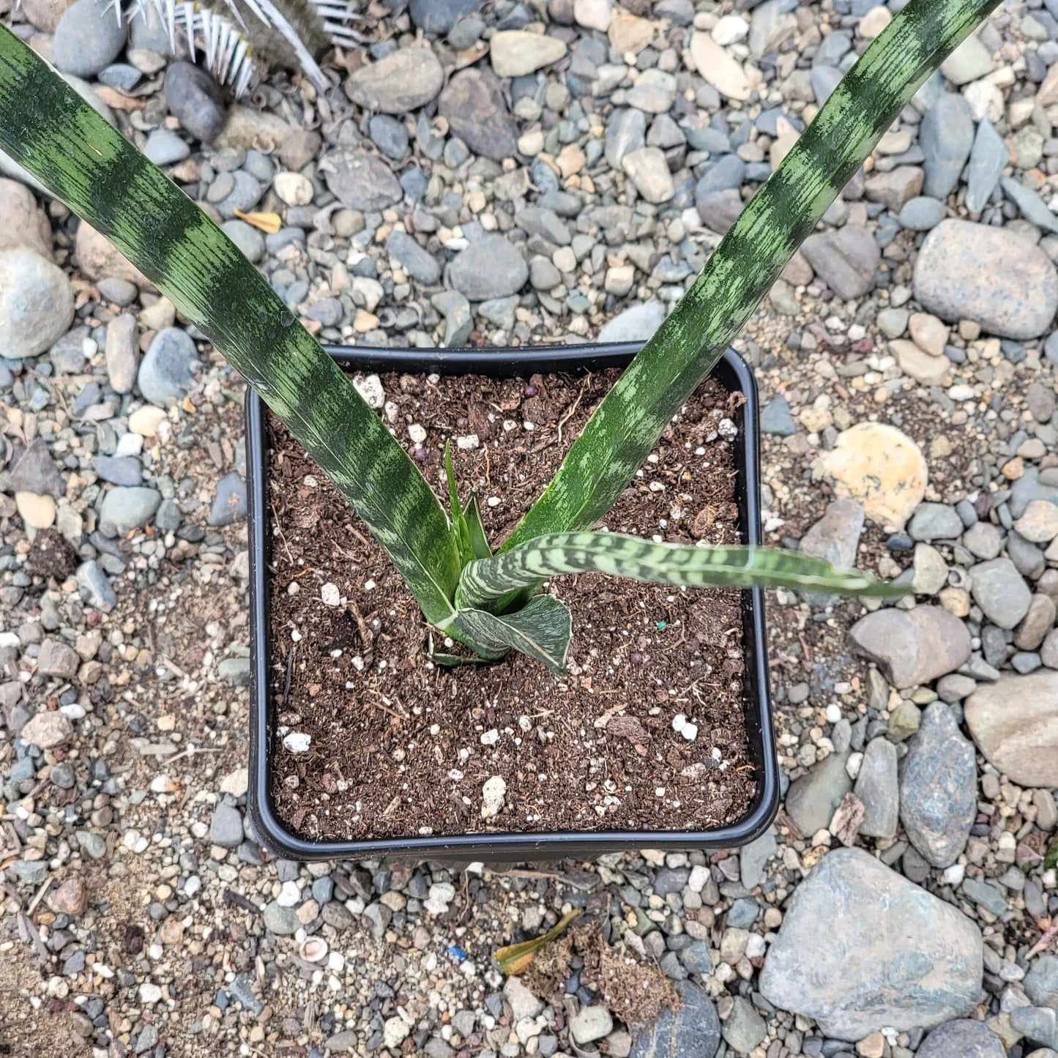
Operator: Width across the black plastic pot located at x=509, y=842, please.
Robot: 125 mm
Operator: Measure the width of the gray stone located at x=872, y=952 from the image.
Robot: 50 mm
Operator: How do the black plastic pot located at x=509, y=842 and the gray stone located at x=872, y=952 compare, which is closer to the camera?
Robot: the black plastic pot
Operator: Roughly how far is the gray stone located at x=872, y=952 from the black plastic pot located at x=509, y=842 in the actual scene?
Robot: 112 mm
